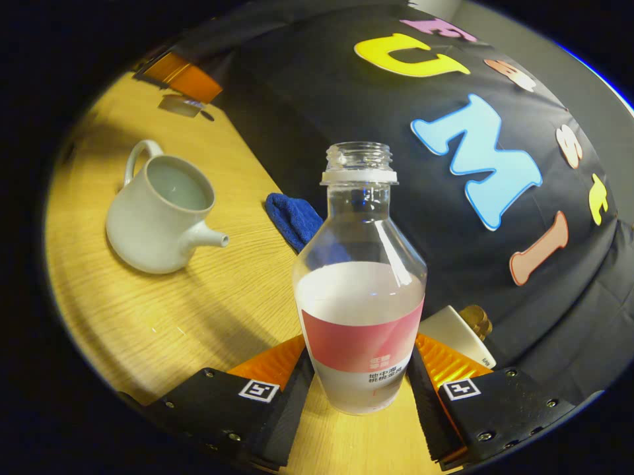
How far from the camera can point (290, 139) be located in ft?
1.541

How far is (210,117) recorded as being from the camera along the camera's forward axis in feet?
1.485

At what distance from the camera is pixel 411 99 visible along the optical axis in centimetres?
37.0

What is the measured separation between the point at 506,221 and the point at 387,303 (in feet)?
1.802

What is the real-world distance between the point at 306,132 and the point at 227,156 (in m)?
0.199

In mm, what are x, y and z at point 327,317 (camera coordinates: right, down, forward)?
(3, 33, 71)

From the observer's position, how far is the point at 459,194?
39.0 centimetres

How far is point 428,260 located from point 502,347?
52.2 centimetres

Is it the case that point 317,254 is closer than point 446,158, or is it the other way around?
point 317,254

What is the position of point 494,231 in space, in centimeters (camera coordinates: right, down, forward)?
(43.1, -2.2, 38.3)

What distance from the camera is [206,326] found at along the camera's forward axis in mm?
145

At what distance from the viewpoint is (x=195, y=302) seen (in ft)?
0.508

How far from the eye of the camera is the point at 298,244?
0.367 m

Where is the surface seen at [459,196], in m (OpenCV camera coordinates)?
(0.320, -0.112, 0.391)

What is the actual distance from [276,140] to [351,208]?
50.1cm

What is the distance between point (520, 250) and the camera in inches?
14.67

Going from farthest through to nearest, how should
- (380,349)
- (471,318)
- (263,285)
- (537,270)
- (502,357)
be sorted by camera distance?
(502,357), (537,270), (471,318), (263,285), (380,349)

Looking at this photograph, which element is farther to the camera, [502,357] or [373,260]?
[502,357]

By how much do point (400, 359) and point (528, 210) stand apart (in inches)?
24.13

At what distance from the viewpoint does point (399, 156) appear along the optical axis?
0.408 m

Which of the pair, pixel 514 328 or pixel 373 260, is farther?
pixel 514 328

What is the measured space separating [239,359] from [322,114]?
0.544 m

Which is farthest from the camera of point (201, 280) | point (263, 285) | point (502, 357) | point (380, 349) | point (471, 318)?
point (502, 357)
